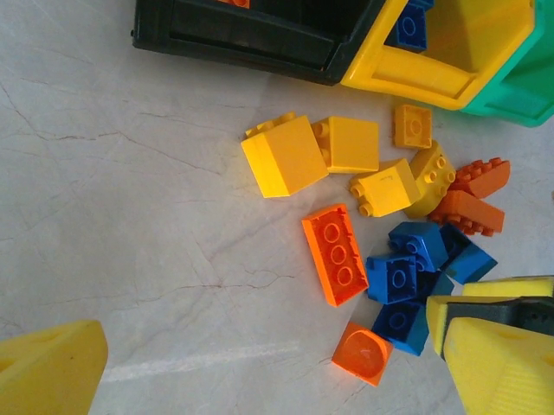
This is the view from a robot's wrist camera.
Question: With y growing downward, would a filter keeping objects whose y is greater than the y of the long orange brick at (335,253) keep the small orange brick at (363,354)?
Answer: yes

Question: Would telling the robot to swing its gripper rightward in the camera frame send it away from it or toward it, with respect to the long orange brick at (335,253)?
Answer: toward it

